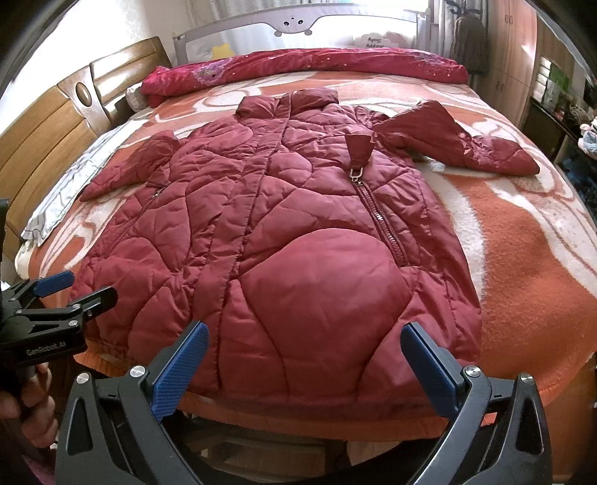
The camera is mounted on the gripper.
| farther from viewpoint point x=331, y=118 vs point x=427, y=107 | point x=331, y=118 |
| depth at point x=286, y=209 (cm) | 22.9 |
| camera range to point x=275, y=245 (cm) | 20.4 |
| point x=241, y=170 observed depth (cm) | 28.7 |
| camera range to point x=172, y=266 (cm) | 20.5 |
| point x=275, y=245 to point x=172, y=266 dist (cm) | 10.8 |
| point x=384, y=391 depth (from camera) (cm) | 13.0 |
